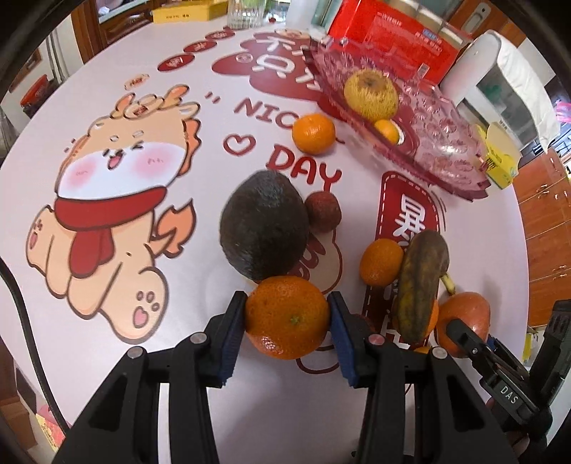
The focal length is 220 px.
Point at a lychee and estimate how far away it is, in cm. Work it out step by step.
Location: (323, 212)
Edge pixels: (318, 191), (329, 231)
Size in pixels = sqrt((329 - 318)**2 + (231 - 191)**2) = 41 px
True size ~ 3.2 cm
Depth = focal length * true size / size in pixels = 220 * 3.2 / 41 = 17.2 cm
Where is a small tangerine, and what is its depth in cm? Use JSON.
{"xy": [387, 129], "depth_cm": 20.2}
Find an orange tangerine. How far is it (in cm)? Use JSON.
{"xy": [286, 317], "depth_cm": 9.6}
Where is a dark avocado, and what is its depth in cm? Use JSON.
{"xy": [263, 224], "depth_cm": 11.8}
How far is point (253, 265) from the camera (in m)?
0.121
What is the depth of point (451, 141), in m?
0.230
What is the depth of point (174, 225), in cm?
15.7
